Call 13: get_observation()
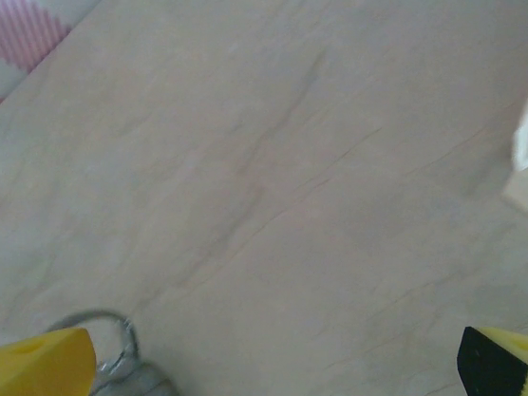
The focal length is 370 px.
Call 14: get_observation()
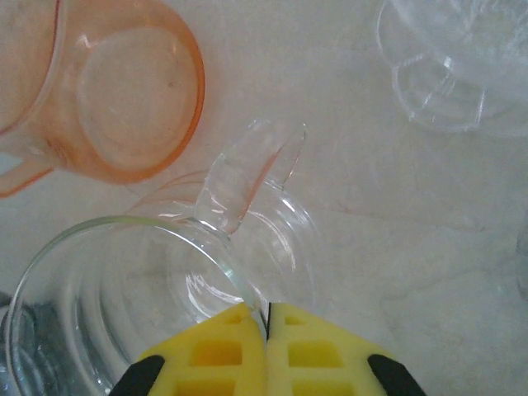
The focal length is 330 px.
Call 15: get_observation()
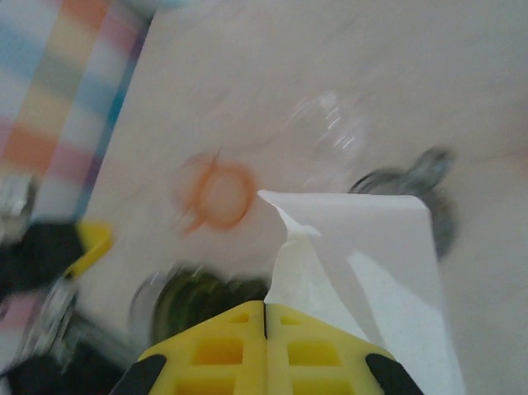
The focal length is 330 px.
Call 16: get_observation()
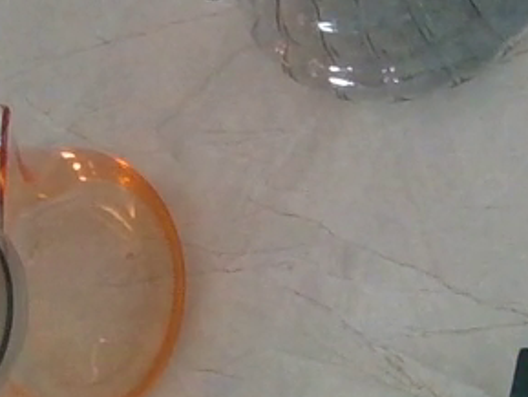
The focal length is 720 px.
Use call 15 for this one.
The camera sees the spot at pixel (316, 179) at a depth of 0.44 meters.
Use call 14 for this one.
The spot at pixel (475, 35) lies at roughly 0.14 meters from the camera.
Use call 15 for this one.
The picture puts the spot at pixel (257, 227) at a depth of 0.48 meters.
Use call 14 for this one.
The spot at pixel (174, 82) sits 0.19 meters from the camera.
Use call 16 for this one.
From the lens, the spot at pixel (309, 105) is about 0.26 meters away.
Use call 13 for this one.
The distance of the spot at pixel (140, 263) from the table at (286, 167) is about 0.13 meters.
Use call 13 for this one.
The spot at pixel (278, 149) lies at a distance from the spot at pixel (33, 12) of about 0.35 meters.
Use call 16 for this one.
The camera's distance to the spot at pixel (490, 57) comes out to 0.21 meters.
